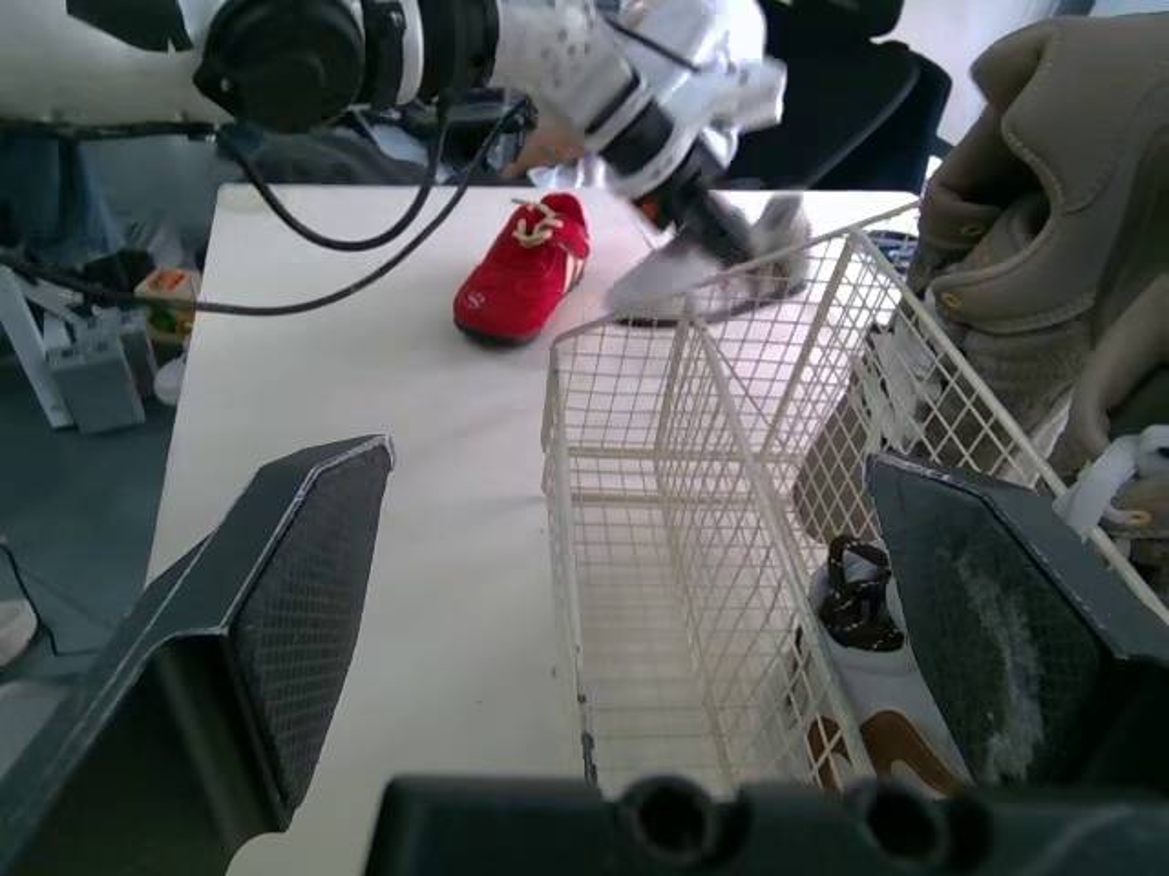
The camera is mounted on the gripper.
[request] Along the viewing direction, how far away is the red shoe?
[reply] 49.6 cm
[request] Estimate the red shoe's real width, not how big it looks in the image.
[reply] 6.4 cm
